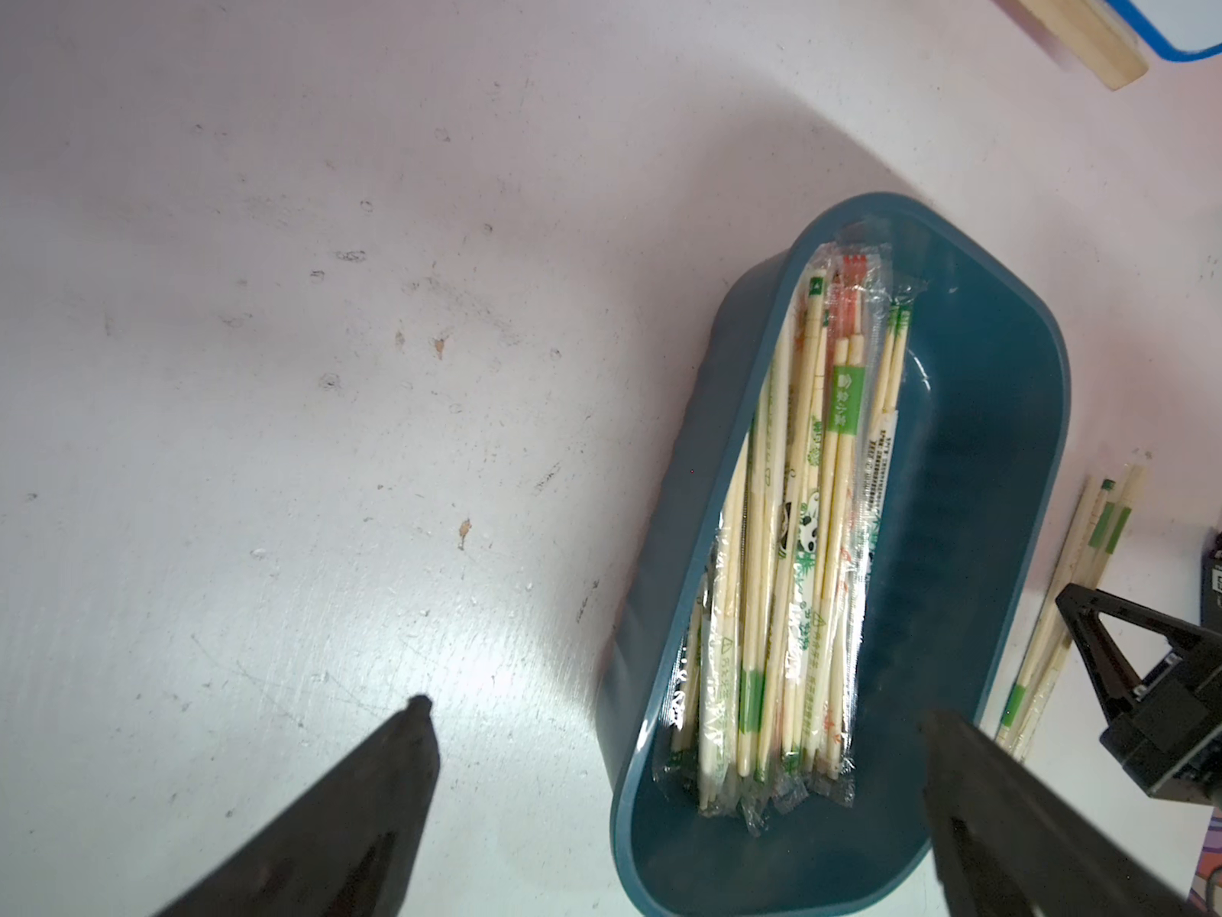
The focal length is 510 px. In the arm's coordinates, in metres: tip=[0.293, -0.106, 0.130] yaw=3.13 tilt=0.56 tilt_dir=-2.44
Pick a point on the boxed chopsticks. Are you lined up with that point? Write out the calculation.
Boxed chopsticks: pixel (801, 538)
Where the gripper would land: (542, 557)
Gap right in the picture: about 0.108 m
Gap up in the picture: about 0.000 m
Picture right, in the arm's axes = (cos(yaw), sin(yaw)) = (cos(3.13), sin(3.13)) = (-1.000, 0.012)
Picture up, in the arm's axes = (-sin(yaw), cos(yaw)) = (-0.012, -1.000)
Move = gap right * picture right + gap up * picture up = 0.108 * (-1.000, 0.012) + 0.000 * (-0.012, -1.000) = (-0.108, 0.001) m
Target = tip + move = (0.293, -0.106) + (-0.108, 0.001) = (0.185, -0.105) m
Length of the move = sqrt((-0.108)^2 + 0.001^2) = 0.108 m
Lined up (within 0.02 m)? 0.108 >= 0.02, so no
